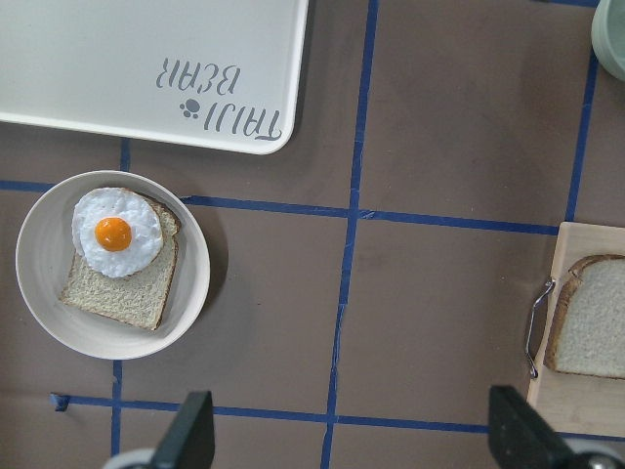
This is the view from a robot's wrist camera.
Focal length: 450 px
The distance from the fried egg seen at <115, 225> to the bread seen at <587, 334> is 0.506 m.
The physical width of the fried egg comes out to 0.093 m.
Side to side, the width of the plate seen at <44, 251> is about 0.197 m.
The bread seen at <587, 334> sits 0.487 m from the camera.
